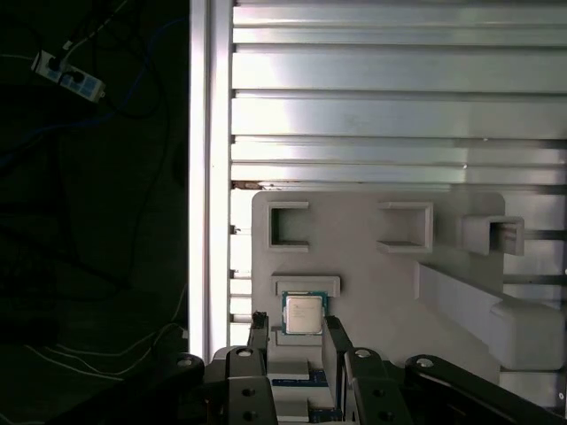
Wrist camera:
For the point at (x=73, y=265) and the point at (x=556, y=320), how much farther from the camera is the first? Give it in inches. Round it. 40 in.
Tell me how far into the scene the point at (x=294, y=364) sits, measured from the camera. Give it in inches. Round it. 12 in.
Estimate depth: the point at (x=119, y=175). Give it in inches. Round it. 45 in.
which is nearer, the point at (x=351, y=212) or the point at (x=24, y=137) The point at (x=351, y=212).
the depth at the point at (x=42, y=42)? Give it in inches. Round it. 45 in.
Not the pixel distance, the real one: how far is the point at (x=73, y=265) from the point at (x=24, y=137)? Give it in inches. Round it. 18 in.
